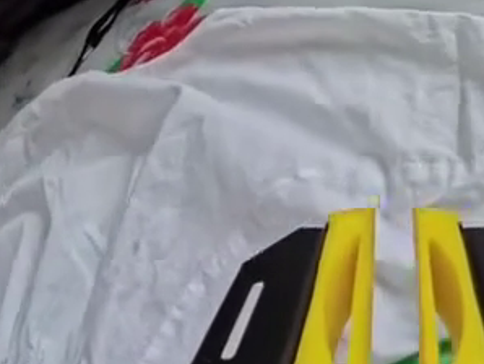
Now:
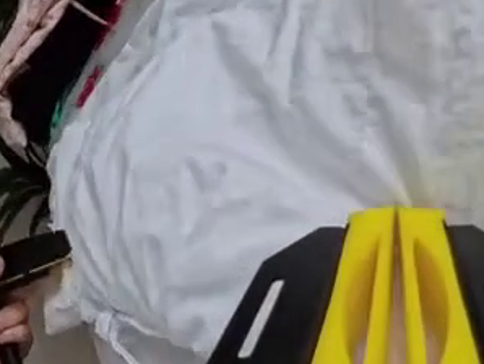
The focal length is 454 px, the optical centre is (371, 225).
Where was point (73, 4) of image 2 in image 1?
out of view
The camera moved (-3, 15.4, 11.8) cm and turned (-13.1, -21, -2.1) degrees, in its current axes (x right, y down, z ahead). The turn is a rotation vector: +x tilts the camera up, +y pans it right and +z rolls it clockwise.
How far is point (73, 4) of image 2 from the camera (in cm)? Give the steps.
In image 1: out of view, so can't triangulate
Depth ≈ 86.8 cm
